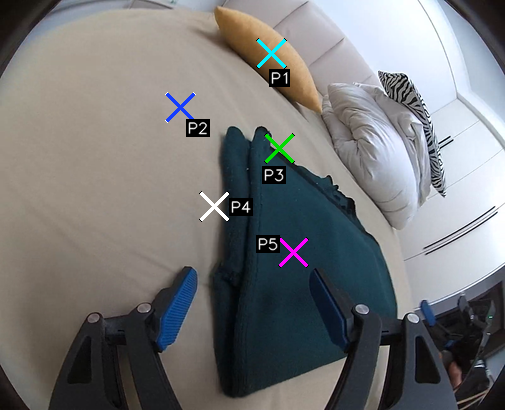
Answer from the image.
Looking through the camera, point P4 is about 14cm away.
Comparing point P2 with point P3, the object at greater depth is point P3.
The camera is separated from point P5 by 17cm.
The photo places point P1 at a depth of 37cm.
